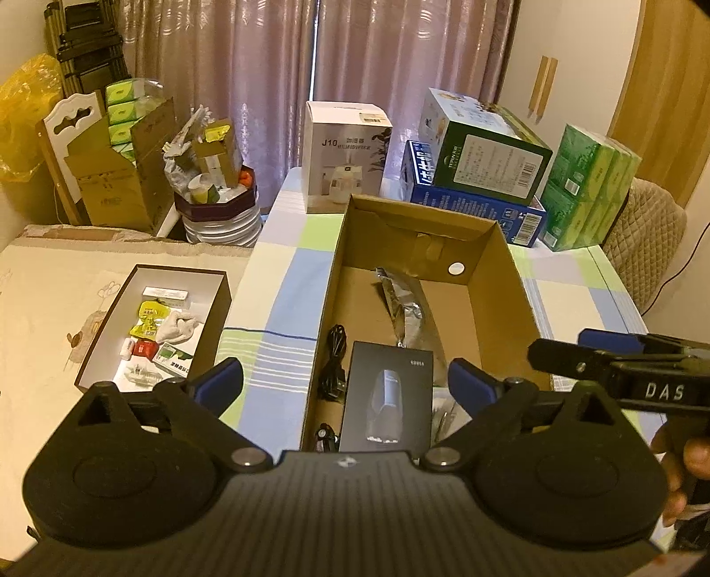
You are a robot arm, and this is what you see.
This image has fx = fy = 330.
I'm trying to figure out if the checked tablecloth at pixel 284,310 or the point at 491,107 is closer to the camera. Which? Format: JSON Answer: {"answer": "checked tablecloth at pixel 284,310"}
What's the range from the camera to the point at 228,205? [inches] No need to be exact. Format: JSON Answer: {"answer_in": 40}
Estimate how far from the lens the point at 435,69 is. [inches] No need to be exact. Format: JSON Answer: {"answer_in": 47}
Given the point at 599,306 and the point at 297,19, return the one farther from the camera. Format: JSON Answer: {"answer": "point at 297,19"}
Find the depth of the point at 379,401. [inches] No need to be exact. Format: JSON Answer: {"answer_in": 11}
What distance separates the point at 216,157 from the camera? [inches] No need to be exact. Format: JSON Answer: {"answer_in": 37}
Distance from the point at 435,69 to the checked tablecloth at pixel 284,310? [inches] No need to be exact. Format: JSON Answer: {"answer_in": 52}
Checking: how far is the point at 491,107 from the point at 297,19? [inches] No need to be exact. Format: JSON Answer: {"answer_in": 40}
